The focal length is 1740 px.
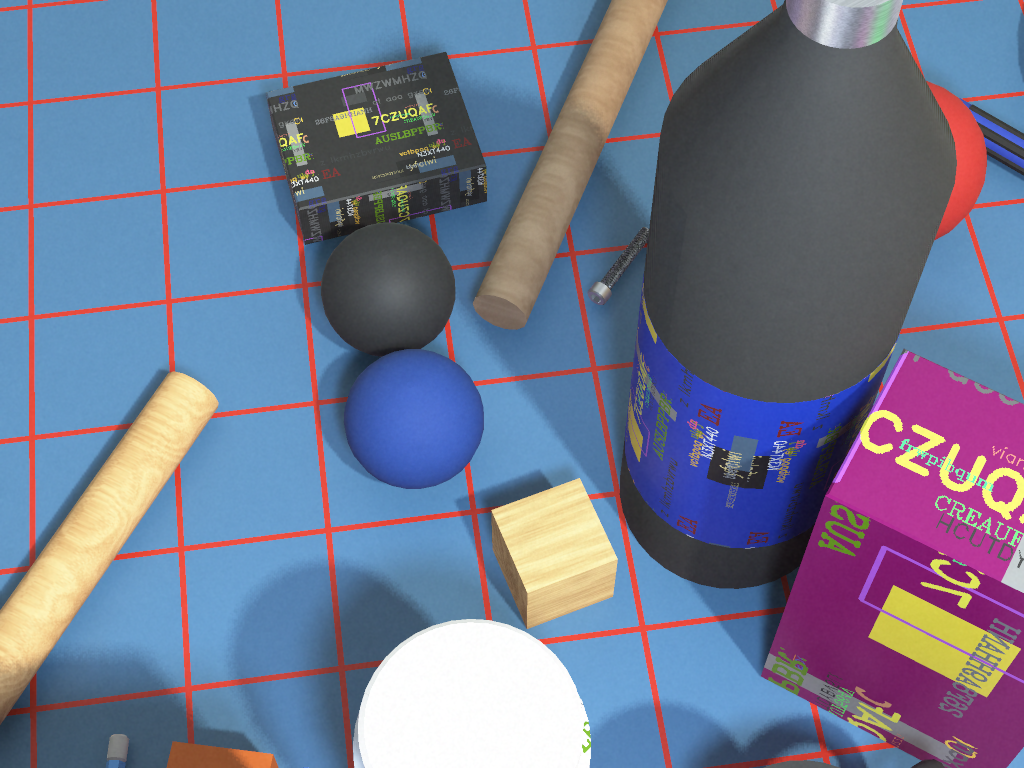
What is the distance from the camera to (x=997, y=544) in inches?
20.82

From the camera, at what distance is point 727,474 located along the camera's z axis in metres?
0.612

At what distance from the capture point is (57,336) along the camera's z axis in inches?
29.80

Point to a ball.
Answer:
(414, 419)

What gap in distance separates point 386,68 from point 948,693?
1.240 ft

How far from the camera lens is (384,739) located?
1.723 ft

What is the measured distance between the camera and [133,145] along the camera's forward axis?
808mm

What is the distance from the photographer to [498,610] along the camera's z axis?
694mm

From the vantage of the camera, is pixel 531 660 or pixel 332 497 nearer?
pixel 531 660

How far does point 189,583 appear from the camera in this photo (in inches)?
27.56

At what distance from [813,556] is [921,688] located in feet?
0.252

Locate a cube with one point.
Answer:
(553, 553)

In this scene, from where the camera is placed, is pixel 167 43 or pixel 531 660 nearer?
pixel 531 660

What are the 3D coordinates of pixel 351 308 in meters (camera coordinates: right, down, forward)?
(-0.066, -0.031, 0.711)

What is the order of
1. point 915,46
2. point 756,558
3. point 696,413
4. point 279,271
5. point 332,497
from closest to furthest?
point 696,413 < point 756,558 < point 332,497 < point 279,271 < point 915,46

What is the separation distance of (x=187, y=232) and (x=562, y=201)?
0.558 ft

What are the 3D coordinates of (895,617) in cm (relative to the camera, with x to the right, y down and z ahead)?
(12.8, 7.8, 57.9)

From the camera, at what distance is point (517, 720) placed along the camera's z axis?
0.528 m

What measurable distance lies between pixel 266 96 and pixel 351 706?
0.284m
